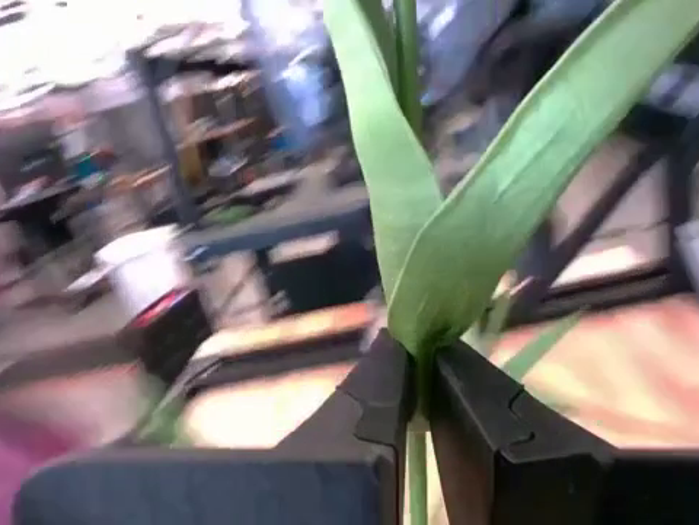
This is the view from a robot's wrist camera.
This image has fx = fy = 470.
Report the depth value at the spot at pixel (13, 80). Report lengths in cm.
414.2 cm

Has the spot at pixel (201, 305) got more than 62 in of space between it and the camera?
Yes

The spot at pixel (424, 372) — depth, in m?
0.091 m

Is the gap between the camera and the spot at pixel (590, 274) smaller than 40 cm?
No

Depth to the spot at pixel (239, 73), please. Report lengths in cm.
115.5 cm

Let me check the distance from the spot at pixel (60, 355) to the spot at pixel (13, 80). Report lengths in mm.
2530 mm

